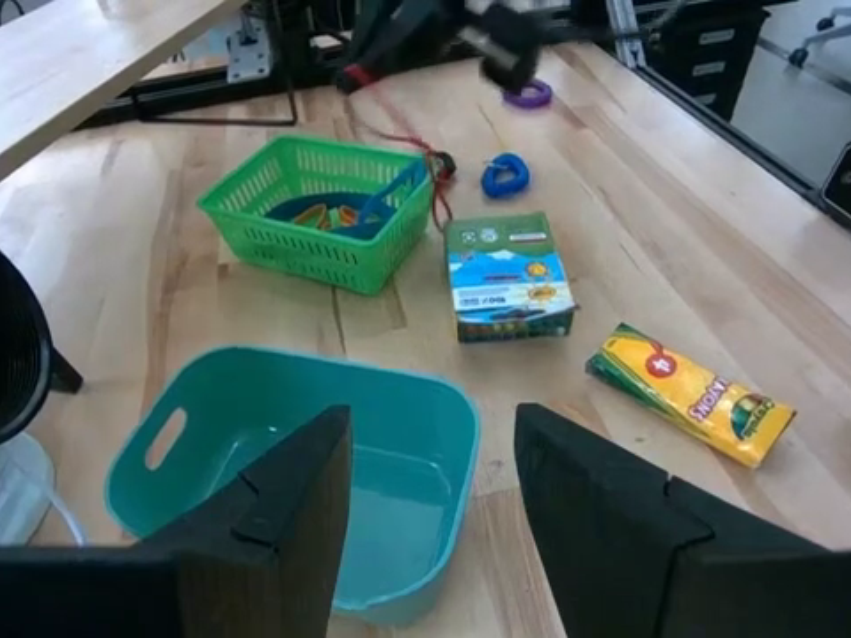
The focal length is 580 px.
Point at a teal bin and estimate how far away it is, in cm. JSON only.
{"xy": [247, 390], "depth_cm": 30.7}
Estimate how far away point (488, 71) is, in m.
0.40
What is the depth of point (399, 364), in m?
0.36
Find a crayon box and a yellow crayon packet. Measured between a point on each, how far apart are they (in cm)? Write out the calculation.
Crayon box: pixel (511, 295), depth ≈ 35.1 cm
Yellow crayon packet: pixel (727, 415), depth ≈ 28.2 cm
Offset in the image plane ≈ 11.2 cm
Depth offset = 35.1 − 28.2 = 6.9 cm
Total distance = √(offset in the image plane² + depth offset²) = √(11.2² + 6.9²) = 13.2 cm
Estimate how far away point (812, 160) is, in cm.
198.0
